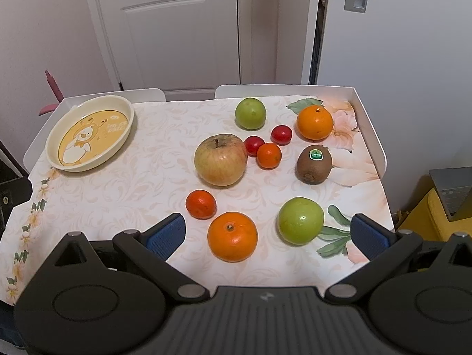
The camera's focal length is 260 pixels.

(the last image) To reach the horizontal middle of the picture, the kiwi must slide left.
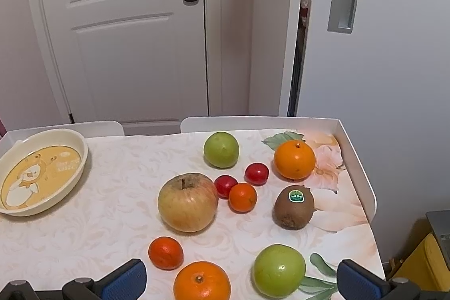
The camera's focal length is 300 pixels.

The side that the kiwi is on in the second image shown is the right.
